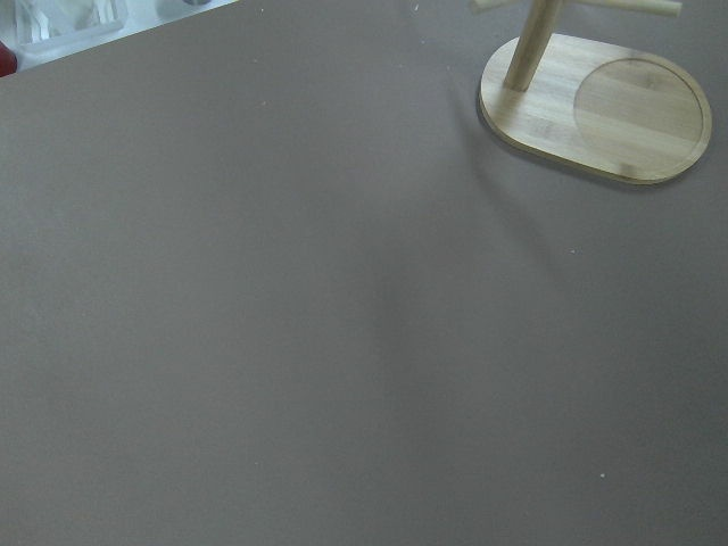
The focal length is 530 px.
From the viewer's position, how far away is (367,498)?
0.425 metres

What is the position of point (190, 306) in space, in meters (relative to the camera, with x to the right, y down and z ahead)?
(-0.155, 0.027, 0.470)

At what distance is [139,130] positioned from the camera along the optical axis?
517 millimetres

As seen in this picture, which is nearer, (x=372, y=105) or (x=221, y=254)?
(x=221, y=254)

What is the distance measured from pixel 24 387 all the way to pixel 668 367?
1.804 feet

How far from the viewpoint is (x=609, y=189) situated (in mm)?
486

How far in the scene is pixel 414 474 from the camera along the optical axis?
1.405 ft

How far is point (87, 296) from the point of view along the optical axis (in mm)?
475

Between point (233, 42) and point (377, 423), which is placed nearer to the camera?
point (377, 423)

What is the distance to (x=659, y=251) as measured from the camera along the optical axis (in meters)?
0.470

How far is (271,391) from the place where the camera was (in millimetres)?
449

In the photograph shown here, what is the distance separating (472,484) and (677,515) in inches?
6.35

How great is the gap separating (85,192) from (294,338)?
24.7 cm

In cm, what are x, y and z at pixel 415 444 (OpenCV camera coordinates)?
(4.2, 13.8, 43.4)

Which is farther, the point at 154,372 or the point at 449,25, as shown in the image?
the point at 449,25

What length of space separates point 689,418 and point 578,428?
0.302ft

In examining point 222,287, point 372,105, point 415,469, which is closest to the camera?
point 415,469

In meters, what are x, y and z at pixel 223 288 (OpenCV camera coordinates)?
(-0.126, 0.011, 0.474)

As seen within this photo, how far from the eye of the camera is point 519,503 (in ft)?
1.379

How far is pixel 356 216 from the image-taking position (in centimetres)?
48.7

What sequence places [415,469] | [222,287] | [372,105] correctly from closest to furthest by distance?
1. [415,469]
2. [222,287]
3. [372,105]

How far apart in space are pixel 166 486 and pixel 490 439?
0.268 metres

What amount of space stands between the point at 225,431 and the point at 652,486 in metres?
0.348
